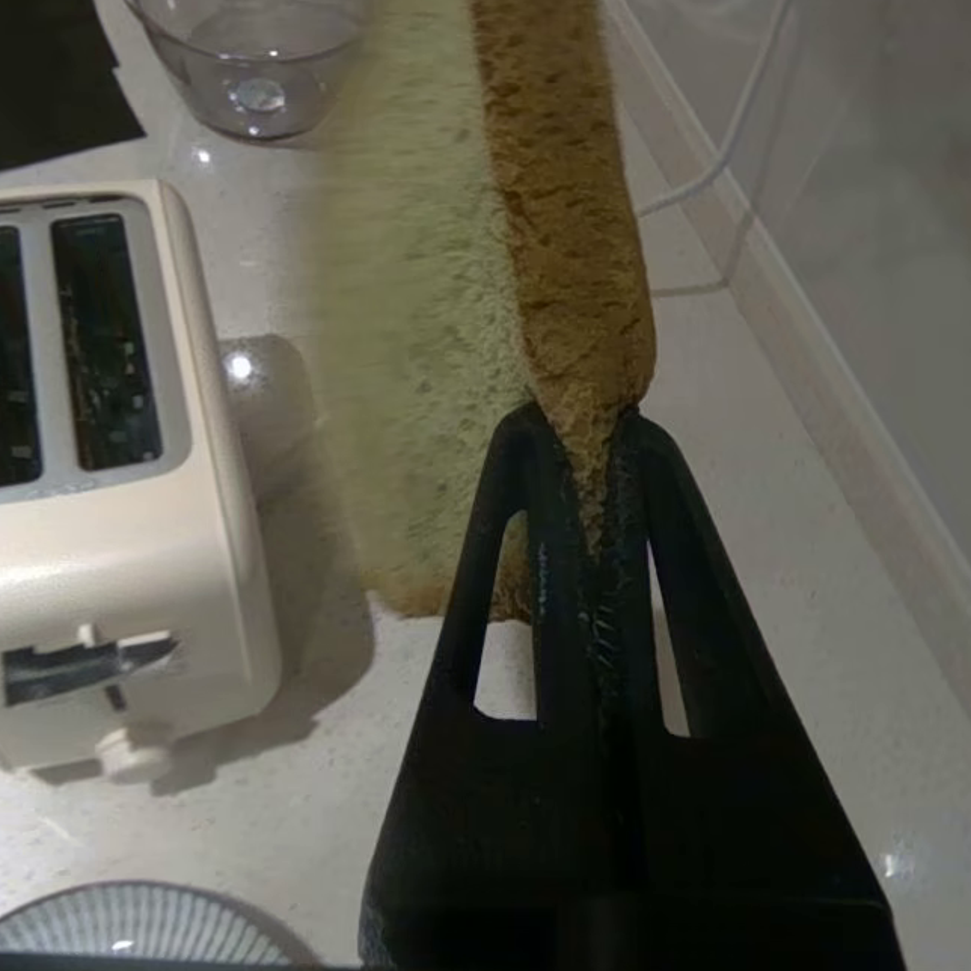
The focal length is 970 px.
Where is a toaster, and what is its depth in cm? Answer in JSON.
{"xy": [76, 603], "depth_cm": 33.6}
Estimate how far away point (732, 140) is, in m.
0.69
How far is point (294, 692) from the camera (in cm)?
49.4
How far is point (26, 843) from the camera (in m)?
0.44
